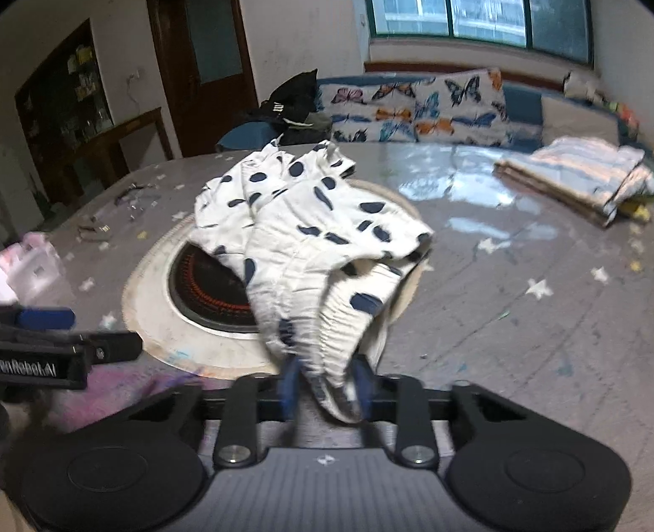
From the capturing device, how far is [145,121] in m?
2.139

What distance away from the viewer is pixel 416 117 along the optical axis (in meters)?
1.599

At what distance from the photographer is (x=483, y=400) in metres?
0.078

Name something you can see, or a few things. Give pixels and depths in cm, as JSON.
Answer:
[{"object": "counter", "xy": [516, 315], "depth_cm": 19.8}, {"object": "polka-dot garment", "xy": [309, 243], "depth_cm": 19.4}]

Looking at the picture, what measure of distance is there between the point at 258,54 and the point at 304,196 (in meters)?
2.213

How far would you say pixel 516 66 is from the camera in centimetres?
176.1

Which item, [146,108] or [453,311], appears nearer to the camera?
[453,311]

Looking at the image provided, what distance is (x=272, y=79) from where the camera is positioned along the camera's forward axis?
1.941 metres

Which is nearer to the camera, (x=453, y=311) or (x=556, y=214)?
(x=453, y=311)

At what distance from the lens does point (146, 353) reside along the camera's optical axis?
8.31 inches

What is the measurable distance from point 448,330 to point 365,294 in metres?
0.075

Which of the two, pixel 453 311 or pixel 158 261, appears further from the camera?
pixel 158 261

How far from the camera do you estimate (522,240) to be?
269 mm

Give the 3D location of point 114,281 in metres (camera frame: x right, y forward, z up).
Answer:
(-0.243, 0.299, -0.014)

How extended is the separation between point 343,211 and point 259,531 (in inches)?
8.72

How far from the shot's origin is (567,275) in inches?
8.74

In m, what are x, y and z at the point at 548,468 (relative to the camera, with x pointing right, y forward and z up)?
(0.047, 0.043, -0.041)

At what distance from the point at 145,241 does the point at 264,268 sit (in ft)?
0.860
